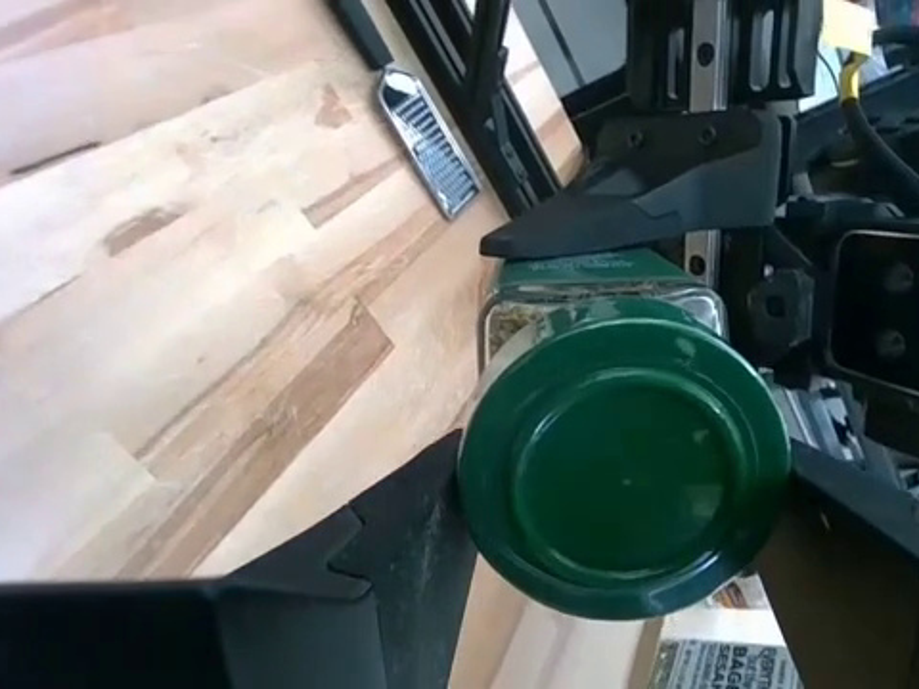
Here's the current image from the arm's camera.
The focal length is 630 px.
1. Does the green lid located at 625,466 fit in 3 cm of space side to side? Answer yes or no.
No.
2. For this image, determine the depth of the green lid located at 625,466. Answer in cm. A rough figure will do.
8 cm, roughly.
